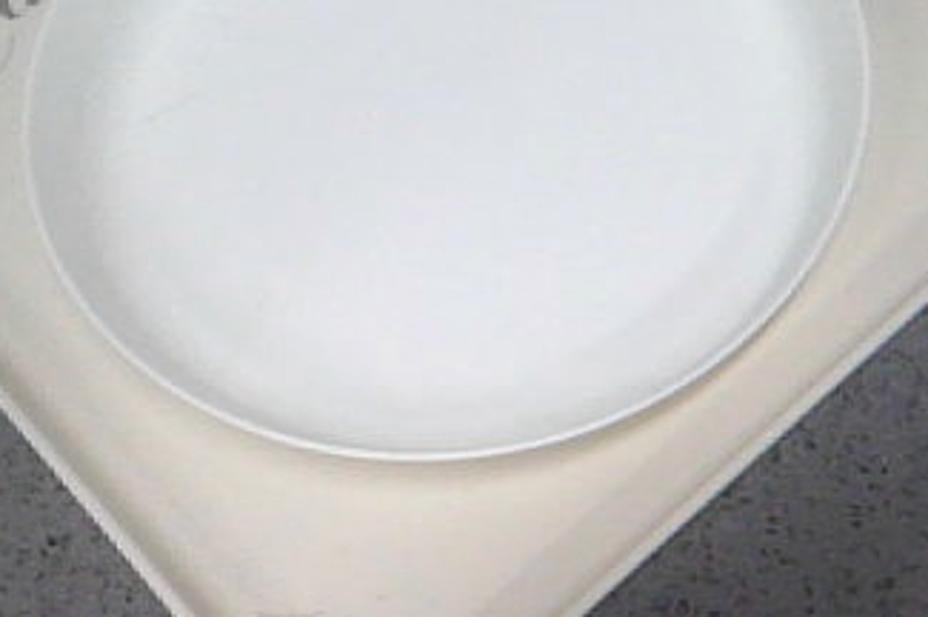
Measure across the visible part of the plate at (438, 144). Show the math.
True span ≈ 18.1 cm
Opposite edges: (27, 148), (860, 148)
Span in pixels = 860 - 27 = 833 px
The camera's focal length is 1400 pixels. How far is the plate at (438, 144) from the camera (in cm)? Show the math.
Distance from the camera = focal length * true span / span in pixels = 1400 * 18.1 / 833 = 30.4 cm
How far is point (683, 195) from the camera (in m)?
0.313
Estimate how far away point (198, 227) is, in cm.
31.6
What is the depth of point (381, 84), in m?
0.329
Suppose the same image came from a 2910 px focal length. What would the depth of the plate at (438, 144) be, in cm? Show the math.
Distance from the camera = focal length * true span / span in pixels = 2910 * 18.1 / 833 = 63.2 cm
